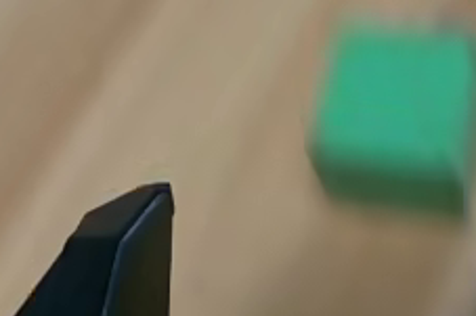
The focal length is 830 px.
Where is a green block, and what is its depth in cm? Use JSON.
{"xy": [399, 128], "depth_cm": 20.9}
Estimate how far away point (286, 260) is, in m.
0.24
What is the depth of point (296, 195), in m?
0.25
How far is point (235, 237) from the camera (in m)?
0.25
